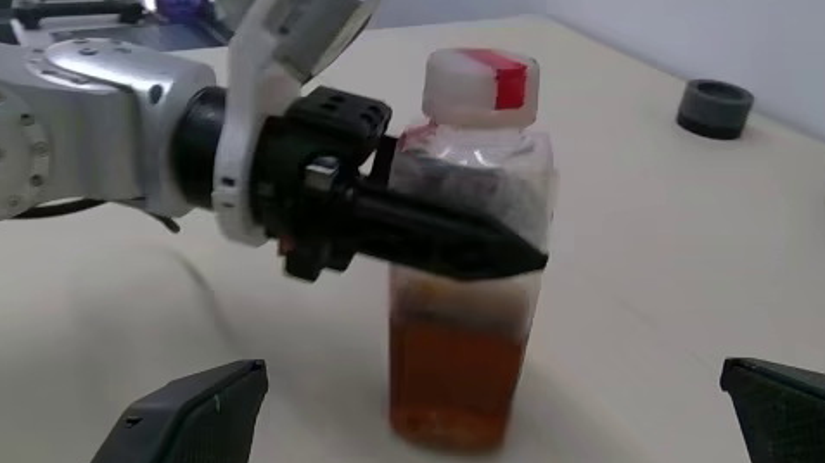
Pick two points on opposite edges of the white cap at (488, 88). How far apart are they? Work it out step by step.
True size ≈ 3.9 cm
Edges: (426, 88), (538, 88)
Apparent size = 538 - 426 = 112 px
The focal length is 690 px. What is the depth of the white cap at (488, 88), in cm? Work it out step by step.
Distance from the camera = focal length · true size / apparent size = 690 · 3.9 / 112 = 24.0 cm
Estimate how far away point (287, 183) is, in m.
0.25
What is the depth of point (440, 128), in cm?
23.9
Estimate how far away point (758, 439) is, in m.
0.10
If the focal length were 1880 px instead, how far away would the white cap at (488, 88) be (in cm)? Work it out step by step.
Distance from the camera = focal length · true size / apparent size = 1880 · 3.9 / 112 = 65.5 cm
